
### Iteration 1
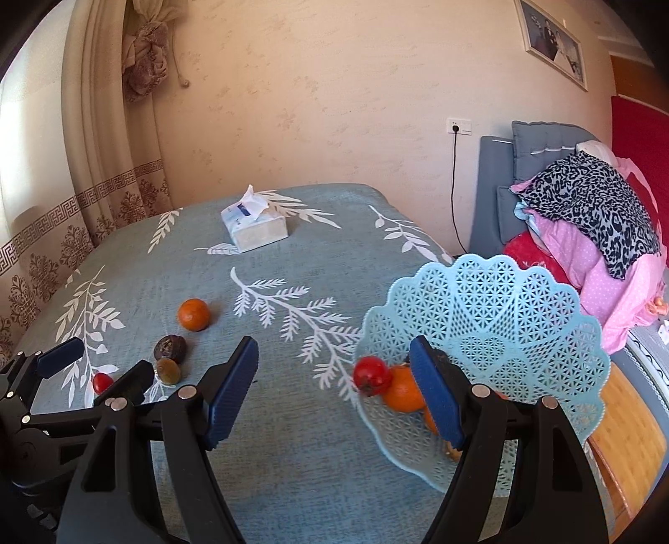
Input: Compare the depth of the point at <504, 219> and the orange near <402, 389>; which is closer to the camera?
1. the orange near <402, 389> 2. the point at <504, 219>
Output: 1.
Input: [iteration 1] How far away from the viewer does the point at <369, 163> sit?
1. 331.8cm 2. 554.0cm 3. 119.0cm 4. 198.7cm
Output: 3.
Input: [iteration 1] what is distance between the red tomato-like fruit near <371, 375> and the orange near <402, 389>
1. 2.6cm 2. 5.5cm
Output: 1.

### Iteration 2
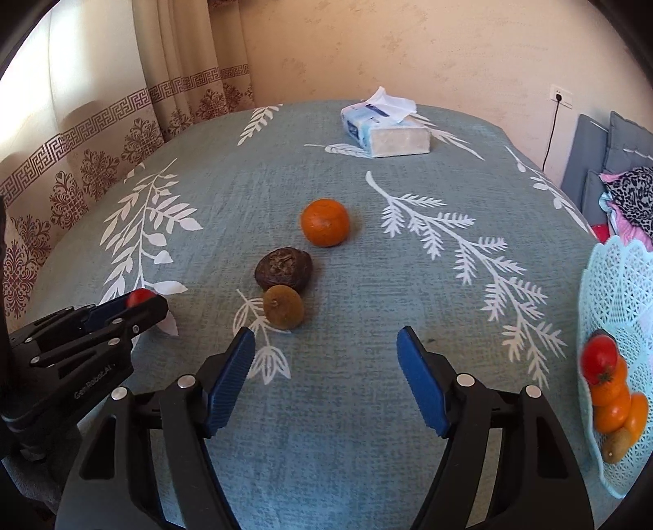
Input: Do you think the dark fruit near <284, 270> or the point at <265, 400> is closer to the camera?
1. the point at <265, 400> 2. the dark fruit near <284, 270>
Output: 1.
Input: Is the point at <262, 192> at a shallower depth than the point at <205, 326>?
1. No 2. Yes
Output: 1.

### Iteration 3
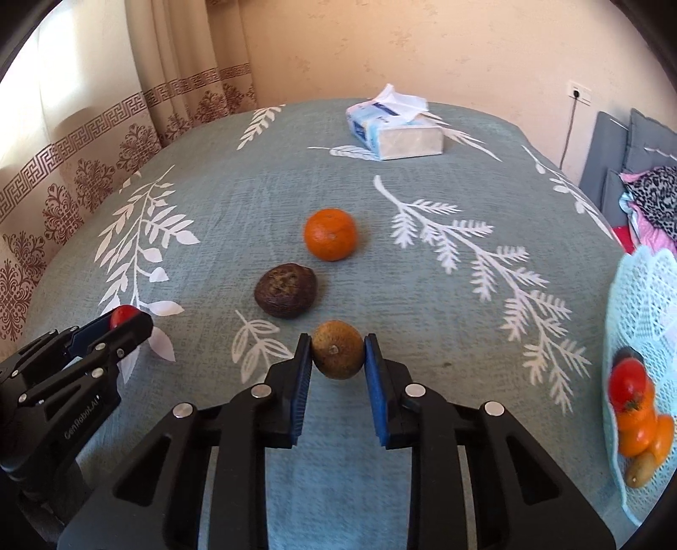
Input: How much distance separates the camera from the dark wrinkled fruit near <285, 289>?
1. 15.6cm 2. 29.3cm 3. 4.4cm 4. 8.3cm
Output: 1.
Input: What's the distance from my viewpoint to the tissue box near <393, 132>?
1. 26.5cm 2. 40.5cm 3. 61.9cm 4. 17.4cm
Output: 1.

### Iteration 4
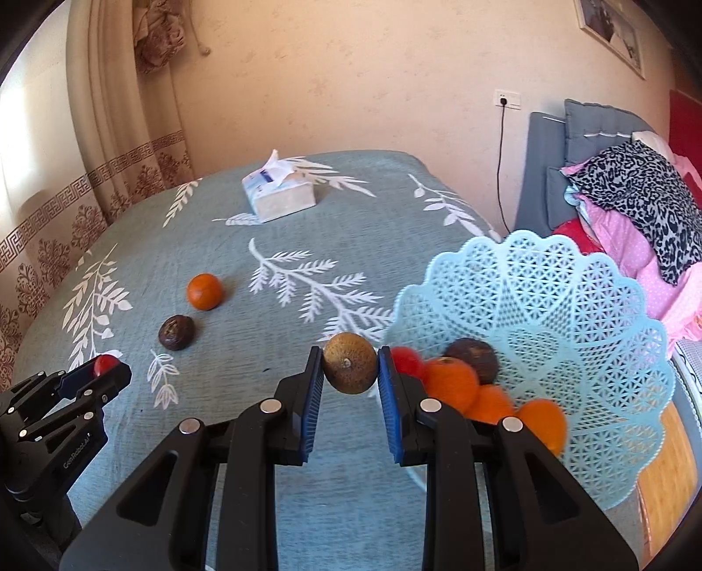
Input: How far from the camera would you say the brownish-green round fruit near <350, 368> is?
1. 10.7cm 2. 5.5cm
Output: 1.
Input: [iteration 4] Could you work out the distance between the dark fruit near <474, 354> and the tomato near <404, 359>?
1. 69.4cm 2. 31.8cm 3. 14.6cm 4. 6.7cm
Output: 4.
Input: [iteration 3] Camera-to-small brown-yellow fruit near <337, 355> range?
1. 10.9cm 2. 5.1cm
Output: 1.
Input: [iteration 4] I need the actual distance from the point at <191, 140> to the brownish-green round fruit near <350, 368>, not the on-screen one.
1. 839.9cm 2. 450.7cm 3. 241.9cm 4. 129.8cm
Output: 4.
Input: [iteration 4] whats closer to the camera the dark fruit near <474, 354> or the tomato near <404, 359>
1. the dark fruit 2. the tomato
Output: 2.
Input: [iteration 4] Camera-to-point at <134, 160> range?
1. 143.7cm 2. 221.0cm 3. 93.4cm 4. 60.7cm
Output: 4.
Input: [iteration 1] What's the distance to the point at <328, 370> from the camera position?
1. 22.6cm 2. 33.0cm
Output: 1.
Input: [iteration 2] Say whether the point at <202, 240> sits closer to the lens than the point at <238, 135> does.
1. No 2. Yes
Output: 2.
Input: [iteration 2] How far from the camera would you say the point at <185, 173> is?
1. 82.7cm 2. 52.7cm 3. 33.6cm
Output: 3.
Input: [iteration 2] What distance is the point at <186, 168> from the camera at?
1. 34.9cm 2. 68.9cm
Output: 1.
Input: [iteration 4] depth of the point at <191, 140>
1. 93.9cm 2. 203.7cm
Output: 1.
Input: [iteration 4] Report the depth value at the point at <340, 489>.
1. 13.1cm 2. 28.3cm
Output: 1.
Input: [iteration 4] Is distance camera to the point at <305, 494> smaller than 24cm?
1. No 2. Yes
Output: 2.
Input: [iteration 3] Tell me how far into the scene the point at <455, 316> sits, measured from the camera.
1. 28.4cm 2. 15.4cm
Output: 2.
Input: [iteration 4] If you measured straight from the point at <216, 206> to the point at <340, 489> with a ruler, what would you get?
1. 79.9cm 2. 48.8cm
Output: 2.
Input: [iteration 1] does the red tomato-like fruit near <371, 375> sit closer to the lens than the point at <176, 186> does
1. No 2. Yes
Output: 2.
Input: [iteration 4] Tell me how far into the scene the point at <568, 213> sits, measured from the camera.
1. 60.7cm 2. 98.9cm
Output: 2.
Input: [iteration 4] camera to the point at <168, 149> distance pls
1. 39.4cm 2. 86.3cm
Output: 2.
